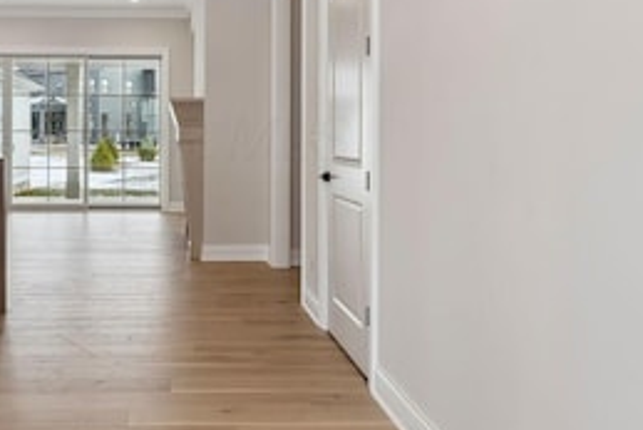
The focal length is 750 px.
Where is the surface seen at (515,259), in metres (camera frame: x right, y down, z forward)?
(0.46, 0.10, 2.01)

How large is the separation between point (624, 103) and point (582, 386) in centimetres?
61

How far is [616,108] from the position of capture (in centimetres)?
157

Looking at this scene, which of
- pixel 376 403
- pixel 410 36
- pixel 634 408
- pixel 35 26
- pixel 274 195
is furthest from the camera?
pixel 35 26

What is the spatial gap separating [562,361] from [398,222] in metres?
1.16

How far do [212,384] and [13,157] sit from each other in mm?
7548

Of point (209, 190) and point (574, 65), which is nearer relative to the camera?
point (574, 65)

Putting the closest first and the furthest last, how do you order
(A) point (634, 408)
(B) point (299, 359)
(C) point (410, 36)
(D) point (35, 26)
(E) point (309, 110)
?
(A) point (634, 408)
(C) point (410, 36)
(B) point (299, 359)
(E) point (309, 110)
(D) point (35, 26)

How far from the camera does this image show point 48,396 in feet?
9.89

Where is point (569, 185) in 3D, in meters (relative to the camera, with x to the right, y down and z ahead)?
(0.52, -0.07, 1.76)

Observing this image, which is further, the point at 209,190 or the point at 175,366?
the point at 209,190

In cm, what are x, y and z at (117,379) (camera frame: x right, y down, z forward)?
(-90, 71, 327)

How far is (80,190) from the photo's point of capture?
32.7 feet

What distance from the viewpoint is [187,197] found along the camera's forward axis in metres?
6.57

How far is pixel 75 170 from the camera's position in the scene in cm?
992

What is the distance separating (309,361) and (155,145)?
7.02 meters

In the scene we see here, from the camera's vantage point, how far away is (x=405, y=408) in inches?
113

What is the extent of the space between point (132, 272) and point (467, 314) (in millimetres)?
3869

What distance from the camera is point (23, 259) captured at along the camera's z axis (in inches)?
241

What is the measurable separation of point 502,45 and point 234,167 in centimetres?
441

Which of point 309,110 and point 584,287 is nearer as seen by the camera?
point 584,287

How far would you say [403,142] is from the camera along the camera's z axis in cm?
282

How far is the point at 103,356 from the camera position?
11.7 feet
